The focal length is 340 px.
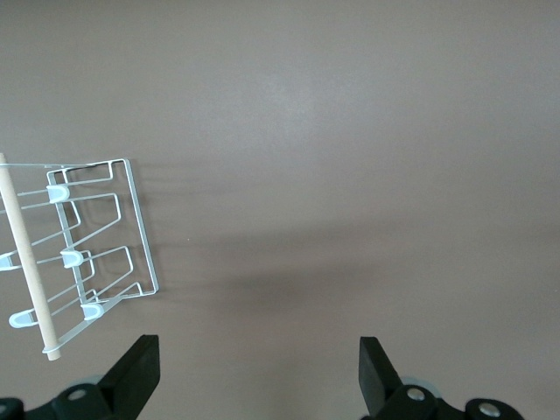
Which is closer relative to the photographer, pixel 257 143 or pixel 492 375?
pixel 257 143

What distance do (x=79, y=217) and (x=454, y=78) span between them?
0.628m

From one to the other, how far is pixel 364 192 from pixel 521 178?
24.4cm

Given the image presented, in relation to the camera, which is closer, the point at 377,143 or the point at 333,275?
the point at 377,143

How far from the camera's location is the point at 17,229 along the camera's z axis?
0.385 meters

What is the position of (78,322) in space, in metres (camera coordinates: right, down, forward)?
(-0.355, 0.189, 0.583)

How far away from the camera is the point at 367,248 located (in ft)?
1.796

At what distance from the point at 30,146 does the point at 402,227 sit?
0.610 metres

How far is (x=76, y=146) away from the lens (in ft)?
1.755

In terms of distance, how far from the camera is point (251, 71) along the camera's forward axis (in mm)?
508

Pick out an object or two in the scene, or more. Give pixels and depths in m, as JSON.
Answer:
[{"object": "rack", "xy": [31, 261], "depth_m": 0.393}]

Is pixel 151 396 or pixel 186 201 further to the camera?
pixel 151 396

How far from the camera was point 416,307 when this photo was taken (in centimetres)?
56.2

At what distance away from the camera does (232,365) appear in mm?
589

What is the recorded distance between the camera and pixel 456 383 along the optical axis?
1.908ft

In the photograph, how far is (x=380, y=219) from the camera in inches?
21.23

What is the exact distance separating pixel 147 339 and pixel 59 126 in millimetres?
518

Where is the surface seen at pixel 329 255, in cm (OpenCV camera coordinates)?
(7.6, 6.8, 55.2)
